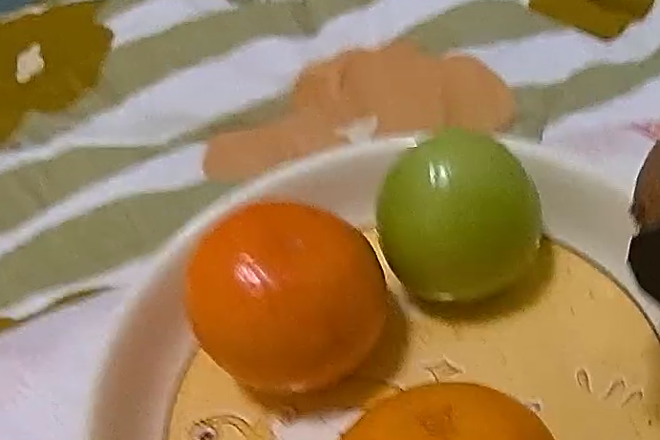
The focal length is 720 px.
(1) Could a parallel gripper set to 0.02 m close around the green fruit at (x=459, y=216)?
Solution: No.
(2) Say the depth of the green fruit at (x=459, y=216). Give it in metres. Tell me briefly.
Solution: 0.216 m or so.
(3) Estimate the distance from the camera to the plate at (x=144, y=328). Give it in metres. Tell me briefly.
Solution: It's 0.227 m away.
